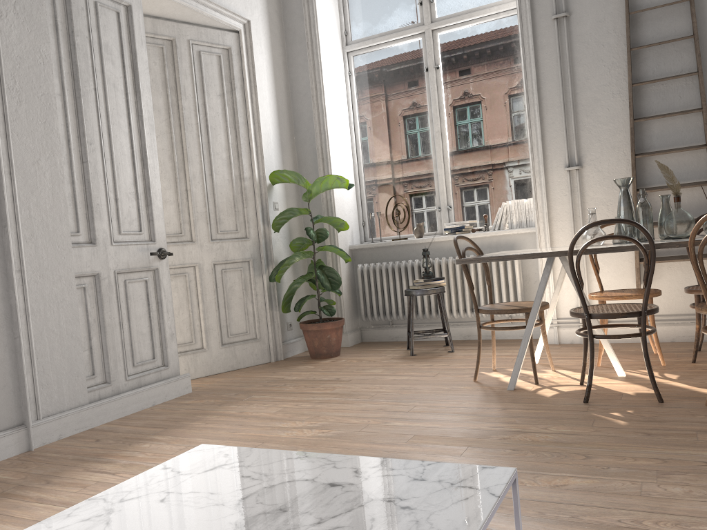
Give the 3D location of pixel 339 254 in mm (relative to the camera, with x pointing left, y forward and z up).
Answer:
(122, 5282, 132)

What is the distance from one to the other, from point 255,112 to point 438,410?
125 inches

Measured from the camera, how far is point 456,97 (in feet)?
18.4

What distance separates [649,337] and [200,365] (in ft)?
10.8

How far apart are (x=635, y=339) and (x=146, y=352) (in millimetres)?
3521

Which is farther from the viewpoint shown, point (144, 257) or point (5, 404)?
point (144, 257)

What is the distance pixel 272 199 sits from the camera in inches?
213

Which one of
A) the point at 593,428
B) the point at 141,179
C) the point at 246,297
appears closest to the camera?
the point at 593,428

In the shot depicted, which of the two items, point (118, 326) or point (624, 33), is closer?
point (118, 326)

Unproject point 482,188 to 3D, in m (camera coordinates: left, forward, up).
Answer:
(-1.17, 5.55, 0.75)

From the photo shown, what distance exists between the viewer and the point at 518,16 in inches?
190

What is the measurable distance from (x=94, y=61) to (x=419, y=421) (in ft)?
9.59

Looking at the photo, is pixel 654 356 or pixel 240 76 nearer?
pixel 654 356

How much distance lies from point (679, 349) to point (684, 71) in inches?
77.2

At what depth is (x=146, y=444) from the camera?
3105mm

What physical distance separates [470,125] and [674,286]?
222 cm

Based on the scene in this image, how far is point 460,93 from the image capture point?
5.59 meters

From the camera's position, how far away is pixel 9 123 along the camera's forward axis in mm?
3247

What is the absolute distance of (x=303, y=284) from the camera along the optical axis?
5.78m

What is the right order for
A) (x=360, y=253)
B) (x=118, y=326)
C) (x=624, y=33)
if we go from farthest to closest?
(x=360, y=253) → (x=624, y=33) → (x=118, y=326)

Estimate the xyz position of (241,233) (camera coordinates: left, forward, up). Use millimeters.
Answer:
(934, 5130, 307)

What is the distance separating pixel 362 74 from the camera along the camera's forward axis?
6010 millimetres

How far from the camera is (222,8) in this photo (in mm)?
4909
